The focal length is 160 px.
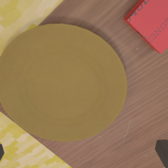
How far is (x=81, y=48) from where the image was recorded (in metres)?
0.23

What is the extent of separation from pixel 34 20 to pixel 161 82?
0.21 meters

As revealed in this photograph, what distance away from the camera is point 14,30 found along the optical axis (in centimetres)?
22.9

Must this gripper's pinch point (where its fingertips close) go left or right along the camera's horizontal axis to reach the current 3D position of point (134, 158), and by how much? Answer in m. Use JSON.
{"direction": "right", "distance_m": 0.106}

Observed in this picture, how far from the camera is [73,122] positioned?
0.938 ft

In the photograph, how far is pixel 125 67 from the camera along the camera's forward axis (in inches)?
9.88

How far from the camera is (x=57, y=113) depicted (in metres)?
0.28

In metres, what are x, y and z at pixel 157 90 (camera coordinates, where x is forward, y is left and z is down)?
(0.268, -0.121, 0.012)

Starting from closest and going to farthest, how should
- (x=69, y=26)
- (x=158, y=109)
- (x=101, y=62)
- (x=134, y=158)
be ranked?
(x=69, y=26), (x=101, y=62), (x=158, y=109), (x=134, y=158)

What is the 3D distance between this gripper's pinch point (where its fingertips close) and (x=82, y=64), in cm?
15.2

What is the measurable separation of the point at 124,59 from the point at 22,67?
0.501 feet

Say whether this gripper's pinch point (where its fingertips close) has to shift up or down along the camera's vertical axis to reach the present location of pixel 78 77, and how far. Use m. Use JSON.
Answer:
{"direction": "up", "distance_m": 0.053}

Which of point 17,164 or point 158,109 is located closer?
point 158,109

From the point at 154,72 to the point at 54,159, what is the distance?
26.0 cm

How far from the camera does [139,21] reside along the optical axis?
20.3 centimetres

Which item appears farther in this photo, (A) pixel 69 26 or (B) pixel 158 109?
(B) pixel 158 109

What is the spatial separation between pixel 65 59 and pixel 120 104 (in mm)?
113

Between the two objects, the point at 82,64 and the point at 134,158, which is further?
the point at 134,158

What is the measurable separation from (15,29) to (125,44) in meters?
0.16

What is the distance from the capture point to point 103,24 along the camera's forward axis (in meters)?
0.22

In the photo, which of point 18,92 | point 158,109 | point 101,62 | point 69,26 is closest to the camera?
point 69,26

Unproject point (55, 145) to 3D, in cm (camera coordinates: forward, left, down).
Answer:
(31.9, 5.5, 12.1)

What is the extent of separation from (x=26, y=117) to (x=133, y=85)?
0.614 ft

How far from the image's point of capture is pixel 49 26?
0.688ft

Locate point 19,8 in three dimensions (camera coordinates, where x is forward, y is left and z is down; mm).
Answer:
(217, 87, -101)

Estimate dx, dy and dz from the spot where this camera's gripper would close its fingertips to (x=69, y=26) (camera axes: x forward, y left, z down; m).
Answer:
(0.099, 0.016, -0.118)

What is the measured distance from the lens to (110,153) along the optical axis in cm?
32.9
